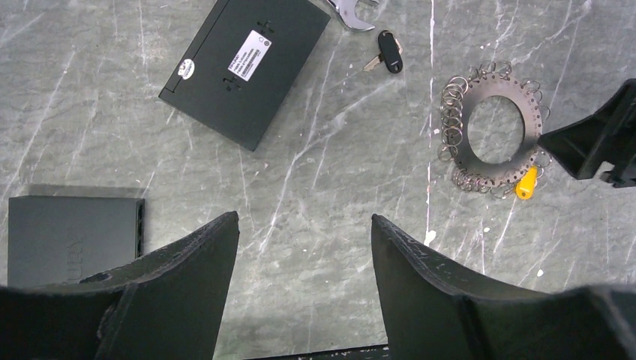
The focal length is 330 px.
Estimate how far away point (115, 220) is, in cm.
29.4
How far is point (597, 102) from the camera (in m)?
0.440
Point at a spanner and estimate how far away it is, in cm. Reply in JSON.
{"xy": [354, 22], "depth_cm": 35.1}
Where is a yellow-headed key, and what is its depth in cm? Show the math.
Pixel: (524, 189)
Endpoints: (518, 197), (536, 175)
Apparent size = sqrt((536 - 518)^2 + (197 - 175)^2) = 28 px
Actual size ≈ 3.8 cm
Depth = focal length * actual size / apparent size = 330 * 3.8 / 28 = 44.8 cm
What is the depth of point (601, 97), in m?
0.441
